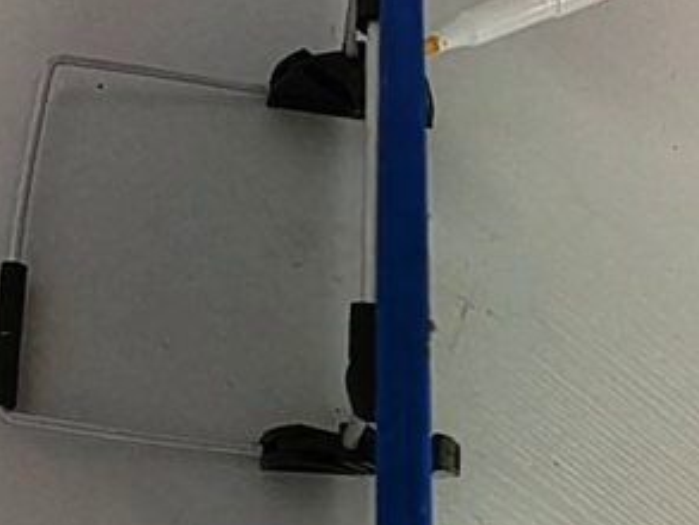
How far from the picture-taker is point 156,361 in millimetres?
301

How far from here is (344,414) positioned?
1.018 feet

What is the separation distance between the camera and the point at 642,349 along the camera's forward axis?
35.4 cm

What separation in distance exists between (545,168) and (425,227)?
30.2cm

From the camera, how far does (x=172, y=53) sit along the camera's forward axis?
13.99 inches

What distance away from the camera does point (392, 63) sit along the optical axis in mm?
103

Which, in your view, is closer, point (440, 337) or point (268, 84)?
point (440, 337)

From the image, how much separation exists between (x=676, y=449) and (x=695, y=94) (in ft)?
0.690

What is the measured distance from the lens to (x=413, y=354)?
0.088 metres

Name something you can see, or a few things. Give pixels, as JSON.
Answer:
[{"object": "wire stand", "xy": [27, 258]}]

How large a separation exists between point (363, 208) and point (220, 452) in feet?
0.395

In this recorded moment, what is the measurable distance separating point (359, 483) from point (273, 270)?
9.1 cm

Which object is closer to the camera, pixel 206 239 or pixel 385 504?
pixel 385 504

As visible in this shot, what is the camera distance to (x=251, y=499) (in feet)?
0.948

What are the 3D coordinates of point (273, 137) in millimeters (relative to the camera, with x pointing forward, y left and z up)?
(350, 33, 54)

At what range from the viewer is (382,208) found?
0.312 feet

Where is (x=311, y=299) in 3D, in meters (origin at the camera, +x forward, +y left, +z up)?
(0.325, 0.015, -0.015)

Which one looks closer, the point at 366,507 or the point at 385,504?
the point at 385,504
